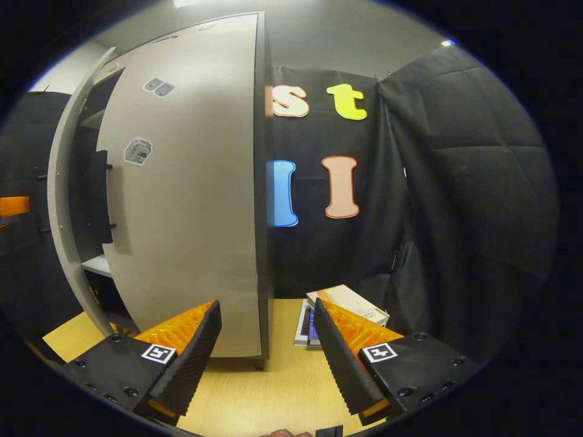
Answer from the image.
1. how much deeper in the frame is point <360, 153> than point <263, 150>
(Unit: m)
0.595
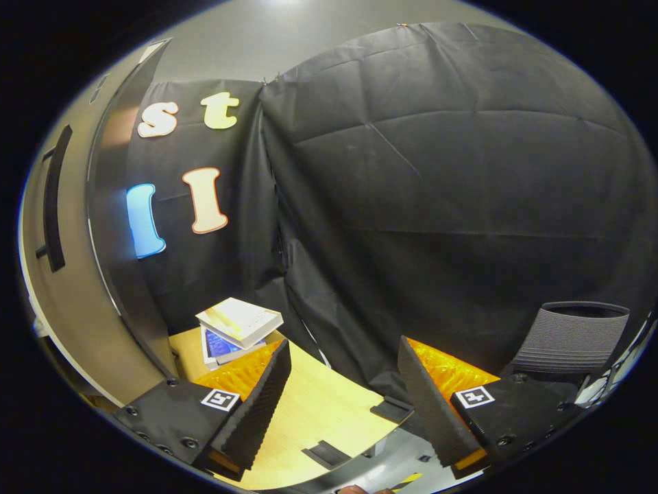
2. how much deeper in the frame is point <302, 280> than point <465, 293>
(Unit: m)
0.478
